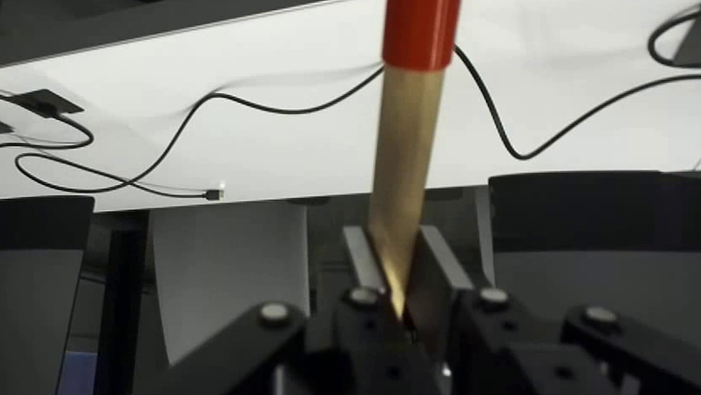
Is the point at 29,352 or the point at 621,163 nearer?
the point at 29,352

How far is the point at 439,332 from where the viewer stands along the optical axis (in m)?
0.149

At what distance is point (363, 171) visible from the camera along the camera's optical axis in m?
1.121

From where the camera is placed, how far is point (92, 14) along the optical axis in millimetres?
625

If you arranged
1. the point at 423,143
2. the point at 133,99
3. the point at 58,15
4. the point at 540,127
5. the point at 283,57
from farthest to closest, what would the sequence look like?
the point at 540,127, the point at 133,99, the point at 283,57, the point at 58,15, the point at 423,143

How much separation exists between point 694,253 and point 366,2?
37.7 centimetres

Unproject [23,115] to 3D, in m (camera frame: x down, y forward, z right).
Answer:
(-0.124, 0.876, -0.489)

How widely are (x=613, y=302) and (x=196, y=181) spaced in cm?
81.9

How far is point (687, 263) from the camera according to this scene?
1.951 feet

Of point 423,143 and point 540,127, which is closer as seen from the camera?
point 423,143

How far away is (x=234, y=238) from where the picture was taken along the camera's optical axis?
1.527m

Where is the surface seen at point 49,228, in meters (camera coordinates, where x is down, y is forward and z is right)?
(0.042, 0.805, -0.412)

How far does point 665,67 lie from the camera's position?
29.39 inches

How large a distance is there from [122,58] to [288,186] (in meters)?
0.543

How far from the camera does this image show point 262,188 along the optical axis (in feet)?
4.065

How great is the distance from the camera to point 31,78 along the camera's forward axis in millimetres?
759

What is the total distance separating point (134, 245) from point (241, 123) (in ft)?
6.561

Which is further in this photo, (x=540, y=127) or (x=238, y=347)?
(x=540, y=127)

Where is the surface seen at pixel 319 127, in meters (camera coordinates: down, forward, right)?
(-0.103, 0.918, -0.048)

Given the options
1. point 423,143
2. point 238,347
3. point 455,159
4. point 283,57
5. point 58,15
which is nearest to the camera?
point 238,347

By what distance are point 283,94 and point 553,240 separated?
39.0 cm

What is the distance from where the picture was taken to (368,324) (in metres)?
0.120

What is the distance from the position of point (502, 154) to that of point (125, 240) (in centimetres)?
214.0
